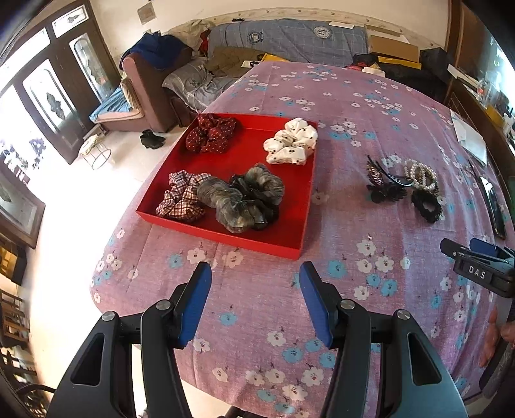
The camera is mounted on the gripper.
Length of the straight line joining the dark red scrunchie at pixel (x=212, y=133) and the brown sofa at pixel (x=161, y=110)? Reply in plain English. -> Straight-line distance, the dark red scrunchie at pixel (x=212, y=133) to the brown sofa at pixel (x=161, y=110): 64.3 inches.
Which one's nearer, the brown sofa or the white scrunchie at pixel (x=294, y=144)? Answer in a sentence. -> Looking at the brown sofa and the white scrunchie at pixel (x=294, y=144), what sits nearer the lens is the white scrunchie.
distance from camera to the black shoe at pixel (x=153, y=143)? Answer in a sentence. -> The black shoe at pixel (x=153, y=143) sits 62.5 inches from the camera.
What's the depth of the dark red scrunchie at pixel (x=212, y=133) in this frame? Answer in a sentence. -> Along the camera's viewing axis, the dark red scrunchie at pixel (x=212, y=133) is 12.5 inches out.
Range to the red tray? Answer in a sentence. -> The distance between the lens and the red tray is 9.6 inches.
